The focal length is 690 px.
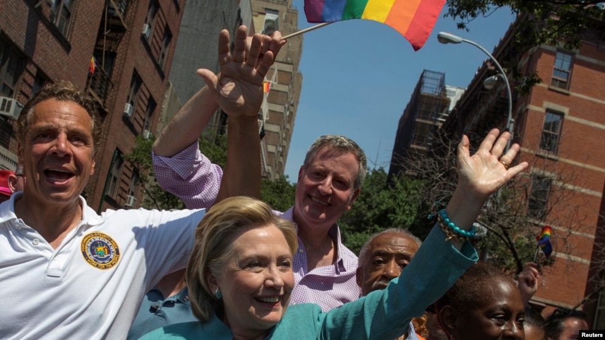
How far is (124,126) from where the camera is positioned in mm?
23344

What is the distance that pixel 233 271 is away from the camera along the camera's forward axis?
9.02 ft

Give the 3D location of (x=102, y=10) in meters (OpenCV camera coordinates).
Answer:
(-5.57, -4.44, 19.30)

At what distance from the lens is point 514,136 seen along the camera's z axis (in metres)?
26.3

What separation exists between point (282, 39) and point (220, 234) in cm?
105

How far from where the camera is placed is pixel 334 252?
3.96 m

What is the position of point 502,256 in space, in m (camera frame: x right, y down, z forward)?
(5.22, 2.26, 18.16)

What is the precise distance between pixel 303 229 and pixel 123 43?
63.9ft

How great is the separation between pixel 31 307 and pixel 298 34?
84.9 inches

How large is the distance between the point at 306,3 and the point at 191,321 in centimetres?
242

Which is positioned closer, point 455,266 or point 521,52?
point 455,266

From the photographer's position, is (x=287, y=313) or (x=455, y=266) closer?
(x=455, y=266)

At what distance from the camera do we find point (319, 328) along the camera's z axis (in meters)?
2.67

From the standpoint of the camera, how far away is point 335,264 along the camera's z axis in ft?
12.6

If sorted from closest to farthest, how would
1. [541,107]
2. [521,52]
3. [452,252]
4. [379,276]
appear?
[452,252] → [379,276] → [521,52] → [541,107]

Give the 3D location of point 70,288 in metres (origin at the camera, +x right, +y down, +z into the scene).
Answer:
(-0.92, 0.47, 2.77)

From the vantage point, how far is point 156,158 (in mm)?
3430

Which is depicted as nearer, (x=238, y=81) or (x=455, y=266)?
(x=455, y=266)

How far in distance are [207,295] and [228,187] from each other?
2.02 feet

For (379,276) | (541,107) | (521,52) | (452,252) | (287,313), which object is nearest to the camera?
(452,252)

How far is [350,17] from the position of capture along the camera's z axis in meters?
4.44

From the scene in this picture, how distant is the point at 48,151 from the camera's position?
296 cm

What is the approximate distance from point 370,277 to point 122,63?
19630 millimetres
